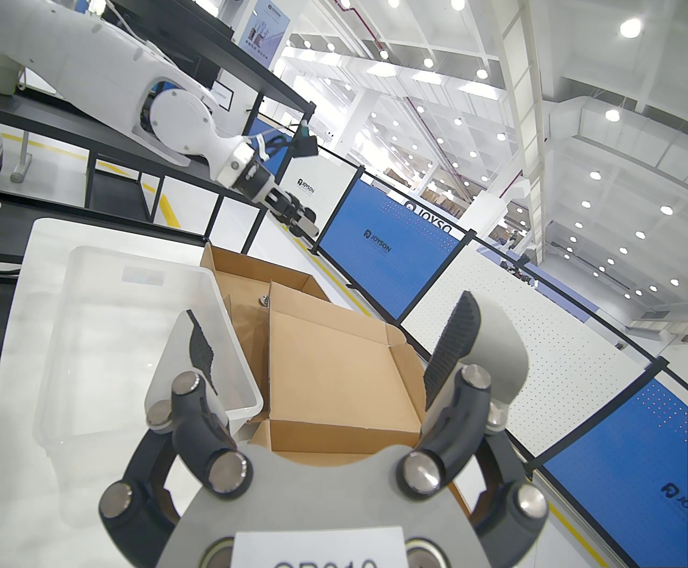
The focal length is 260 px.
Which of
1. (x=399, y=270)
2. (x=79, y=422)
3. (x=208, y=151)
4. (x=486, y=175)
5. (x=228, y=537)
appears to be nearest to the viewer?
(x=228, y=537)

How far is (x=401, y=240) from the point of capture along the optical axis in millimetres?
2569

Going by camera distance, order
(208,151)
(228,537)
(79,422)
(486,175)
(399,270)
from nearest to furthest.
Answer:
(228,537) → (79,422) → (208,151) → (399,270) → (486,175)

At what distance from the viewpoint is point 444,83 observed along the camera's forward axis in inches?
152.55

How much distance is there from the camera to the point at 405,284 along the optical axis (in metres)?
2.470

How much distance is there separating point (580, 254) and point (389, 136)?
4966 mm

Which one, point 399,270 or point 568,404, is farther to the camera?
point 399,270

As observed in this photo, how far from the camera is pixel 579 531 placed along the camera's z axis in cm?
131.2

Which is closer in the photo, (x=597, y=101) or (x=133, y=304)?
(x=133, y=304)

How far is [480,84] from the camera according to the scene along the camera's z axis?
3506 millimetres

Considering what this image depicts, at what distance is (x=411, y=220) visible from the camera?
2544 mm

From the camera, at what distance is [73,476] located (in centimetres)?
22.0

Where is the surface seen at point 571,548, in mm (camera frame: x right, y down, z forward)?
(1236, 1388, 1165)

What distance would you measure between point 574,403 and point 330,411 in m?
1.945

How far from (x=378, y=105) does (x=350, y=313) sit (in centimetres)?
650.5

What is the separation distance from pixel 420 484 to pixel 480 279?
2.294 metres

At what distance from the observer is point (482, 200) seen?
4.284 meters

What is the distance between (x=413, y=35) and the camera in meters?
3.618

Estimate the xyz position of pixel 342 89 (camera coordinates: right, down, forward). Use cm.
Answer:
(16.6, -439.7, 576.6)

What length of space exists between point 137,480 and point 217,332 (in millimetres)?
363

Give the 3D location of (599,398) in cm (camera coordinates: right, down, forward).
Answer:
(156.6, 68.9, 141.2)

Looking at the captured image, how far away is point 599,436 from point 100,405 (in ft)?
7.396

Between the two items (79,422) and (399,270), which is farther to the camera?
(399,270)
